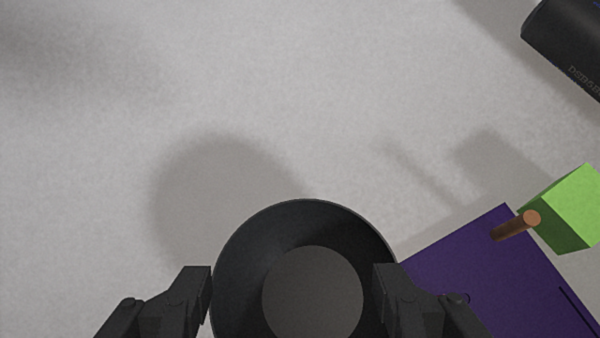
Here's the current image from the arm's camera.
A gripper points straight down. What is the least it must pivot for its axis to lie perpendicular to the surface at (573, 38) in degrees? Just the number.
55

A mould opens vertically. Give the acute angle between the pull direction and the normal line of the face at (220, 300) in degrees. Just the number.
82

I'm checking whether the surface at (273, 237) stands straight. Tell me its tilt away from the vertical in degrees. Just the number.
29

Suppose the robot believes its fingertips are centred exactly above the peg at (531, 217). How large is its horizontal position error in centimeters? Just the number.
13

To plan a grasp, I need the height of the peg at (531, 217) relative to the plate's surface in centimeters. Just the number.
6

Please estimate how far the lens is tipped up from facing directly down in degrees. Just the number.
20

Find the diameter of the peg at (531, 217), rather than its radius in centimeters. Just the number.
1

